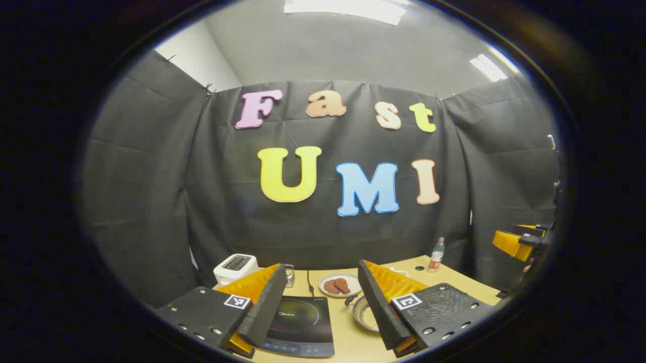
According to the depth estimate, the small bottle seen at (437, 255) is 0.597 m from the camera.
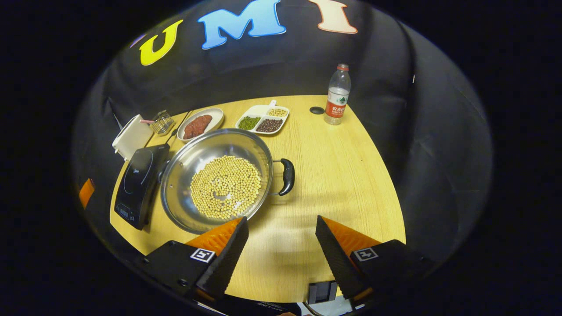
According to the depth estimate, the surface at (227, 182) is 0.313 m from the camera.
